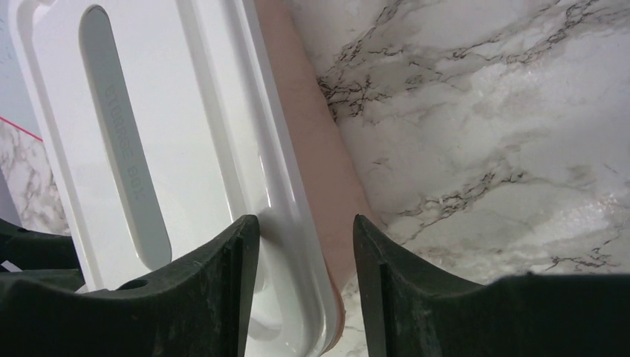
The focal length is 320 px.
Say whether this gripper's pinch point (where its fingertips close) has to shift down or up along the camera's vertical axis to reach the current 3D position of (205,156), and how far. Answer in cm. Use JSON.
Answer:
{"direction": "up", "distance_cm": 3.1}

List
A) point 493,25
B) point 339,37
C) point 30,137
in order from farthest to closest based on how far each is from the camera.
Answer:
point 30,137, point 339,37, point 493,25

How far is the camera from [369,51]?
0.275 meters

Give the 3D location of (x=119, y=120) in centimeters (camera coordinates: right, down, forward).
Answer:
(-12.7, -3.9, 20.7)

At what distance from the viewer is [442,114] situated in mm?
254

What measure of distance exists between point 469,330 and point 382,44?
0.869 feet

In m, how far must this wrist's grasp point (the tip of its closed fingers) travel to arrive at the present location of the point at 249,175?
0.034

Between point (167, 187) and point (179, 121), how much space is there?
41 mm

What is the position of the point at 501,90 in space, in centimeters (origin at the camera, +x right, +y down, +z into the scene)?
(13.4, -6.5, 23.2)

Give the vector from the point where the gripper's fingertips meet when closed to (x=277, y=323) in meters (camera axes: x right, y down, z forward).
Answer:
(-0.014, 0.052, 0.010)

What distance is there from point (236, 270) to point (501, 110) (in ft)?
0.727

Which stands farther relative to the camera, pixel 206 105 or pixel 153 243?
pixel 153 243

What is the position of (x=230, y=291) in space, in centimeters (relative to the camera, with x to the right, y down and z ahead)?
(-2.6, 3.4, 9.9)

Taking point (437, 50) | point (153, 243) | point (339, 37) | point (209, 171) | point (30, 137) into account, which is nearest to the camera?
point (209, 171)

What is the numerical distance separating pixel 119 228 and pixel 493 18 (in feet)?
0.988

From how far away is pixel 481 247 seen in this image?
0.256m

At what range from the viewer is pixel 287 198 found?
0.145 meters

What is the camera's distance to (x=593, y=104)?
0.680ft

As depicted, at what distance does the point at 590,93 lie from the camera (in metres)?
0.207

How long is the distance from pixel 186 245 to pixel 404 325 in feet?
0.508

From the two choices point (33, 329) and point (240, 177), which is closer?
point (33, 329)

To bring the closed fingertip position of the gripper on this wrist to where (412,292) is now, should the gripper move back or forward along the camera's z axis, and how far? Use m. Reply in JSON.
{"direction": "back", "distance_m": 0.090}

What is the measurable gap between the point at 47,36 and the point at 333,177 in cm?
24.0

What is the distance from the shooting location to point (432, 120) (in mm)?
259

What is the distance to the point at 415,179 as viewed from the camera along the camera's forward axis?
0.896ft

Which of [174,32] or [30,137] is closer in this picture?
[174,32]

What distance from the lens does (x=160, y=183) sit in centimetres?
19.1
